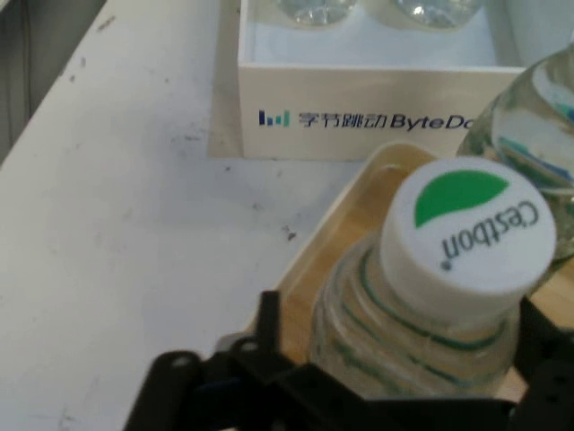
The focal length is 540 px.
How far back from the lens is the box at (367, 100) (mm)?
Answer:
295 millimeters
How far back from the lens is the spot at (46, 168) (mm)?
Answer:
338 millimeters
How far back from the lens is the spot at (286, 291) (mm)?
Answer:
296 millimeters
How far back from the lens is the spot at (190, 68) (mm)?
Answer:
380 millimeters
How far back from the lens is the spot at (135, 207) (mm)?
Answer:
326 millimeters
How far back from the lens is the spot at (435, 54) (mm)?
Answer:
388 millimeters
